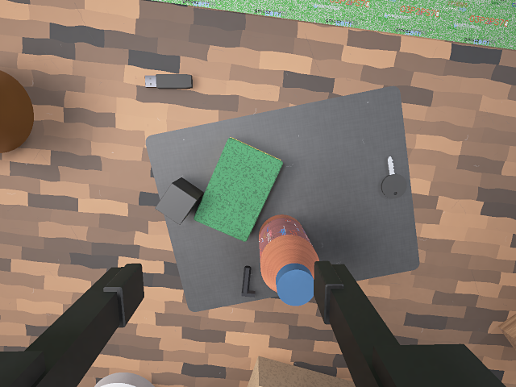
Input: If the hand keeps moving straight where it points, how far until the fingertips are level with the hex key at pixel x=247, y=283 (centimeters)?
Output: 22.8 cm
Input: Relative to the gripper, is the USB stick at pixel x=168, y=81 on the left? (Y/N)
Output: Y
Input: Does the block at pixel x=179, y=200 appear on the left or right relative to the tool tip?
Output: Left
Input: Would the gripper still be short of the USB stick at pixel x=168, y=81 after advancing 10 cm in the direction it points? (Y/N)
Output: Y
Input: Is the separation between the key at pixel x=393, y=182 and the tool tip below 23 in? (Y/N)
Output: Y
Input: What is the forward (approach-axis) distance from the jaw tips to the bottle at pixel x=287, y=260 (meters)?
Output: 0.128 m
